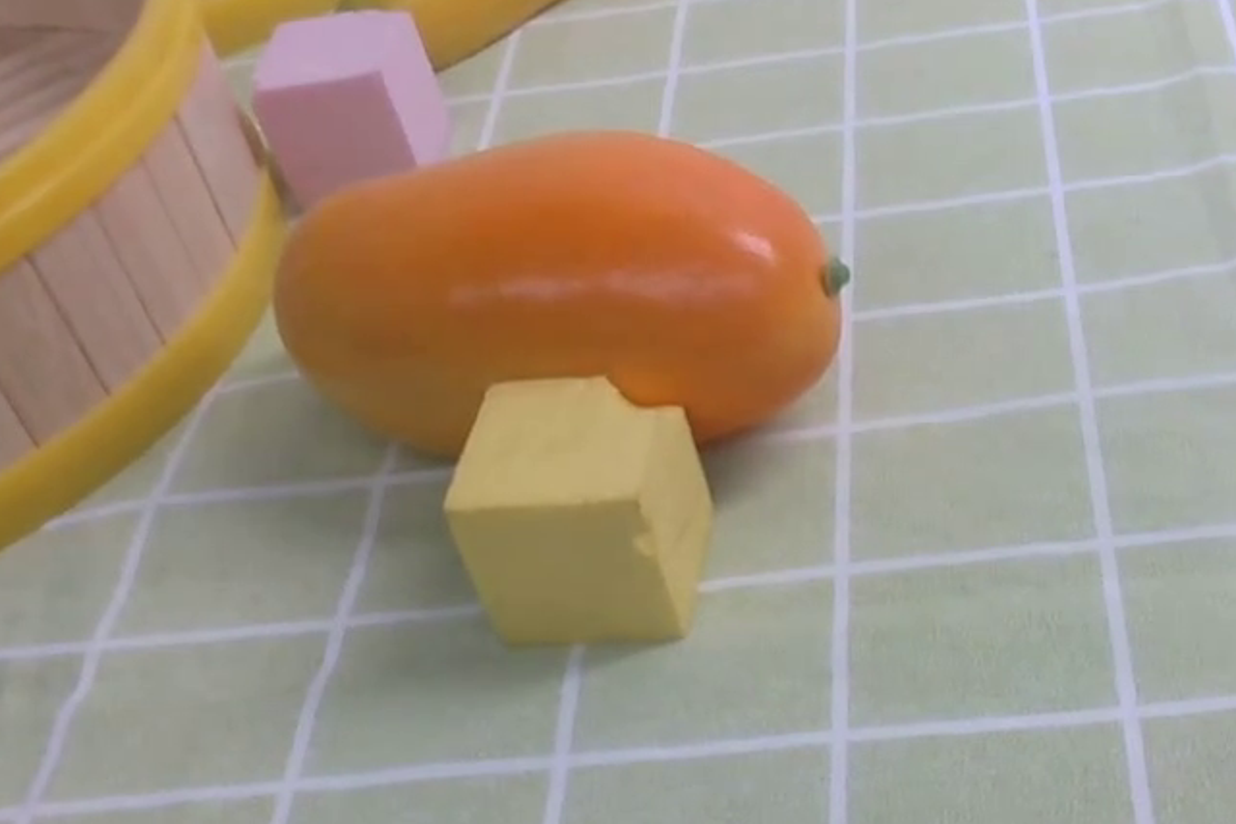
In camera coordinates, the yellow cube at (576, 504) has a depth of 31 cm.
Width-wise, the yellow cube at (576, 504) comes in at 5 cm.
